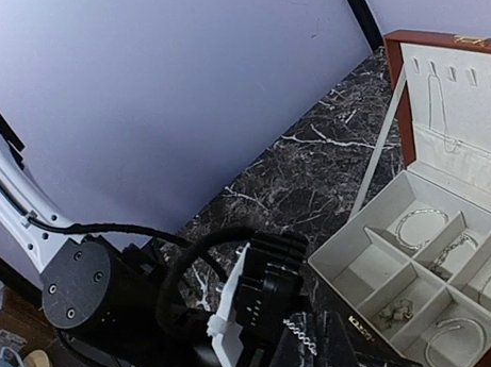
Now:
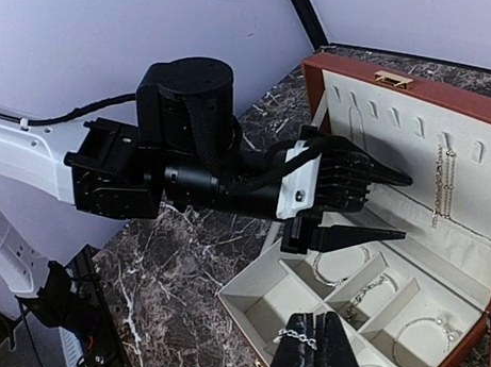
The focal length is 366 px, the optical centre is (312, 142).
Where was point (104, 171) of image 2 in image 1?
moved
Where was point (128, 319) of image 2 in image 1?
[202, 301]
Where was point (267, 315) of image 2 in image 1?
[354, 282]
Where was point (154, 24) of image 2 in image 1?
[225, 24]
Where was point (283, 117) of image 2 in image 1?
[351, 109]
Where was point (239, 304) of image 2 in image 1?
[326, 272]
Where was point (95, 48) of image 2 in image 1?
[169, 44]
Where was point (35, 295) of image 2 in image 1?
moved
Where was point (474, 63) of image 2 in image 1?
out of view
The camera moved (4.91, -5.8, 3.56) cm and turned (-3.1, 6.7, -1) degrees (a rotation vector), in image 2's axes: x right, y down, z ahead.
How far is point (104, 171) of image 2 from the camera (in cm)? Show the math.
Match in image 1: it moved, so can't triangulate
Depth: about 24.9 cm
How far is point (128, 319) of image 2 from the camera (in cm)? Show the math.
Match in image 1: (202, 301)
Lens distortion: too large to triangulate
Depth: about 46.9 cm
